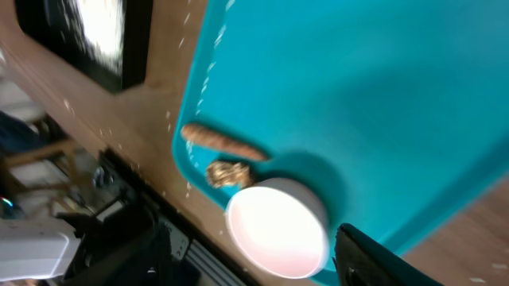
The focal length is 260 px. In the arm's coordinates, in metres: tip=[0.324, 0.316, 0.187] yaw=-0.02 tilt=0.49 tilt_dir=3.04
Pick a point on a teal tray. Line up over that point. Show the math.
Teal tray: pixel (358, 86)
Going straight down, the gripper lands at: (345, 113)
Gap right in the image ≈ 0.007 m
Gap up in the image ≈ 0.027 m
Image right, in the arm's axes = (cos(yaw), sin(yaw)) = (cos(-0.02), sin(-0.02)) = (1.000, -0.020)
Image up, in the arm's axes = (-sin(yaw), cos(yaw)) = (0.020, 1.000)
Move = gap right × image right + gap up × image up = 0.007 × (1.000, -0.020) + 0.027 × (0.020, 1.000) = (0.008, 0.027) m
New position = tip + move = (0.324, 0.316) + (0.008, 0.027) = (0.332, 0.343) m
Distance to move = √(0.008² + 0.027²) = 0.028 m
Lined up already (within 0.02 m)? 0.028 ≥ 0.02, so no
